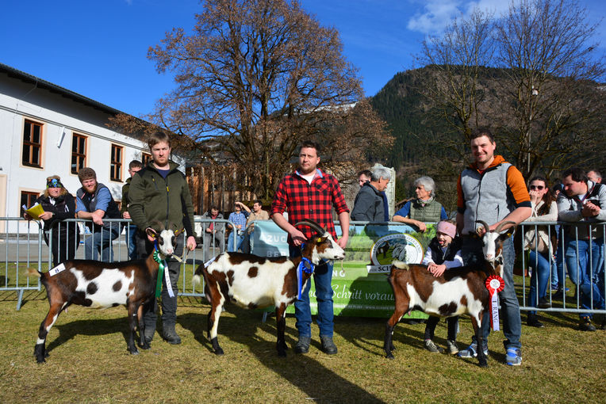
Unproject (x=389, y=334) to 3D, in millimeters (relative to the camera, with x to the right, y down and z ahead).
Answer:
(931, 1424, 4418)

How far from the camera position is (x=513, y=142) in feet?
70.6

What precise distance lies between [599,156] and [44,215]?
2389 cm

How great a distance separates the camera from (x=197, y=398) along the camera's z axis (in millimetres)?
3389

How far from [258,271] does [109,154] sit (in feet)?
86.4

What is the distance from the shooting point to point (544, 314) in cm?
668

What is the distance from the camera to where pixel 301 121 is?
2308 cm

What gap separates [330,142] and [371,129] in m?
2.45

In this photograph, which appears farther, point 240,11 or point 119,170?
point 119,170

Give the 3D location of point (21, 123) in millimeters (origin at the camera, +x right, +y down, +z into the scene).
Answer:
(-14396, -4029, 21047)

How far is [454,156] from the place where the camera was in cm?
2397

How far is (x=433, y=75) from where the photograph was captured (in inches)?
875

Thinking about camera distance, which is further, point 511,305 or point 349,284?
point 349,284

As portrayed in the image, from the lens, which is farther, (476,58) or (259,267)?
(476,58)

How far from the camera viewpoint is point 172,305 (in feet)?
16.1

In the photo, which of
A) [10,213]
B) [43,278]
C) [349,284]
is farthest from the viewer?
[10,213]

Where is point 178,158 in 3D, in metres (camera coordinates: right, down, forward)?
(-8.03, -2.83, 26.50)

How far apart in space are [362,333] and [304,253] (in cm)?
173

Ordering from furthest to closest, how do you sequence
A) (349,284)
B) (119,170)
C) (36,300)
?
1. (119,170)
2. (36,300)
3. (349,284)

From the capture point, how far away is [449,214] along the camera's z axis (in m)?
29.7

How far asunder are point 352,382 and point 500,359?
5.89 feet

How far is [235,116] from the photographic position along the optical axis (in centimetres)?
2291

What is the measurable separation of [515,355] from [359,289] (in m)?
2.34
